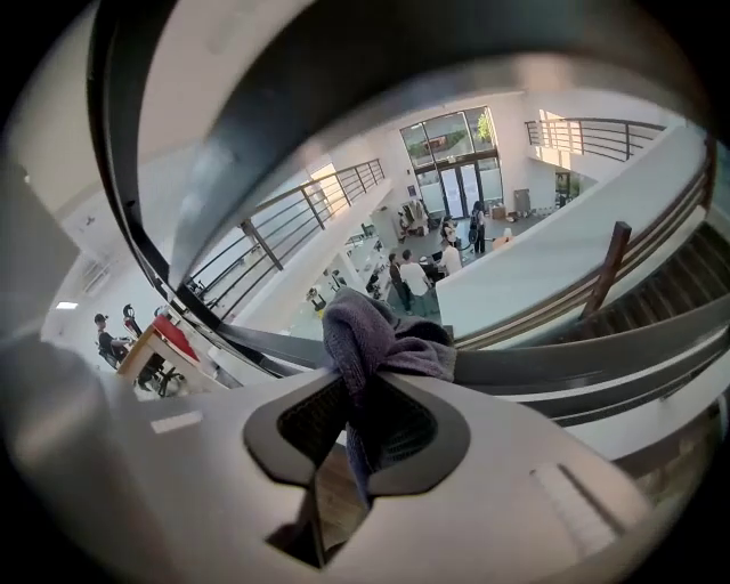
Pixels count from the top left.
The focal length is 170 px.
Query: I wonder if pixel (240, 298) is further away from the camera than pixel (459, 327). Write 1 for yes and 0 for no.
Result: 0
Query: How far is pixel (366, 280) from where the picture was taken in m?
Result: 4.1
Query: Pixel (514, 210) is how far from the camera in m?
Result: 5.3
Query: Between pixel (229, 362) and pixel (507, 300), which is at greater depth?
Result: pixel (507, 300)
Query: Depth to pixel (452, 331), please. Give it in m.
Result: 2.0
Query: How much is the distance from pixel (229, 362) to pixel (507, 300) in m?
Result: 2.8
